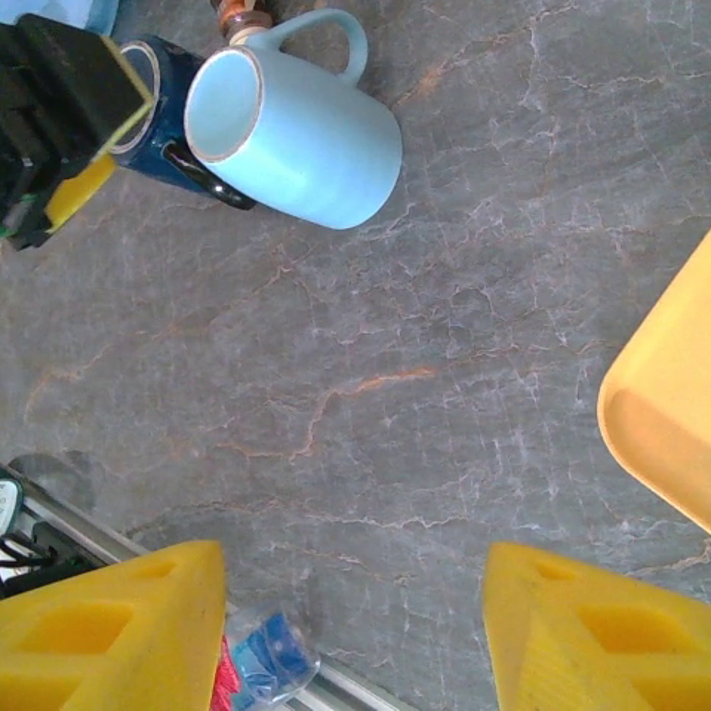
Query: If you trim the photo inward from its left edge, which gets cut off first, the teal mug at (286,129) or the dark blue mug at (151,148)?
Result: the dark blue mug
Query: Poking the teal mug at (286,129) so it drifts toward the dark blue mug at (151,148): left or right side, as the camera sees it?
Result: right
